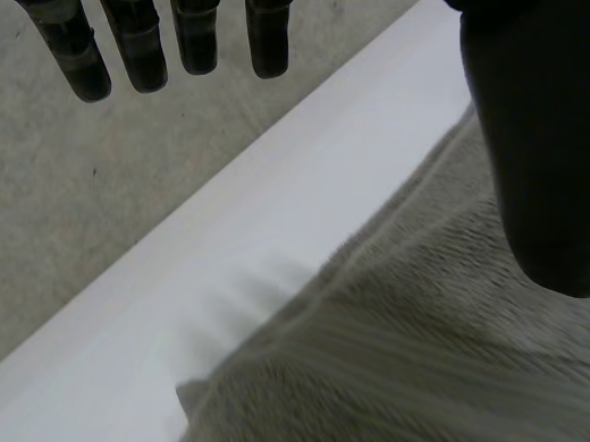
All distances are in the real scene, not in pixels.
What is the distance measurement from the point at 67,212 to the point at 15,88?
0.146 m

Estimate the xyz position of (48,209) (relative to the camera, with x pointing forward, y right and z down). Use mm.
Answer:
(503, -285, -14)

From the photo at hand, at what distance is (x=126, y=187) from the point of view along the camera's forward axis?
544 millimetres

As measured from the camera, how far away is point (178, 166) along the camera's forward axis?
1.882ft

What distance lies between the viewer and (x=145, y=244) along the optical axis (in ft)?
1.761

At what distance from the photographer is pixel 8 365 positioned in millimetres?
474

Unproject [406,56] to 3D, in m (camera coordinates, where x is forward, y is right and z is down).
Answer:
(0.550, 0.137, -0.204)

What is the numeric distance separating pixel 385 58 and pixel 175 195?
0.330m

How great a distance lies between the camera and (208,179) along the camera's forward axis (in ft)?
1.955

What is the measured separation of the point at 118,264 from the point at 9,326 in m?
0.137

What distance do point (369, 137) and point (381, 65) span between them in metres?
0.204

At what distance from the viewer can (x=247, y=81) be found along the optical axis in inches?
23.92

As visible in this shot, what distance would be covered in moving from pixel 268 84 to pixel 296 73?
51mm

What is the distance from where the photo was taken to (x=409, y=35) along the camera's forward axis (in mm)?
616

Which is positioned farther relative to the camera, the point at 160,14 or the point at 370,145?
the point at 160,14

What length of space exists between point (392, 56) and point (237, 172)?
25.4cm

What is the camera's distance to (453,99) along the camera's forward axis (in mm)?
386

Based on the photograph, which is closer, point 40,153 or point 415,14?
point 40,153

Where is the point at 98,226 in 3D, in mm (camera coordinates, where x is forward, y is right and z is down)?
(533, -239, 6)

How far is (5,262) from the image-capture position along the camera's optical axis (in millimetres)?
487

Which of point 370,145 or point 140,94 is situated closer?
point 370,145
